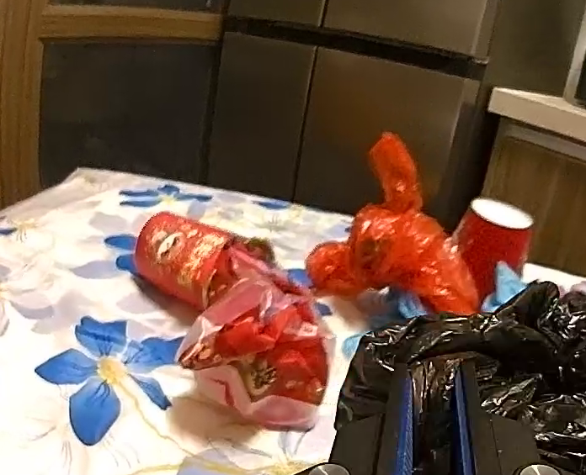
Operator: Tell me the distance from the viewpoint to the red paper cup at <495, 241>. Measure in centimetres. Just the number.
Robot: 36.7
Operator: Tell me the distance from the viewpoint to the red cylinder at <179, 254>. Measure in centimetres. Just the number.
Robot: 33.7
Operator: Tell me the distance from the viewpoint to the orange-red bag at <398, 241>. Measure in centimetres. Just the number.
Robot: 32.9
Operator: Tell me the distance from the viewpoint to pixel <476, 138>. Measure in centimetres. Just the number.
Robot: 95.6
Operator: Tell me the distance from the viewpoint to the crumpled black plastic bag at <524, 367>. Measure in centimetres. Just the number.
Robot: 13.0
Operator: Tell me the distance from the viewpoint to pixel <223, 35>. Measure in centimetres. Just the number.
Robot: 129.4
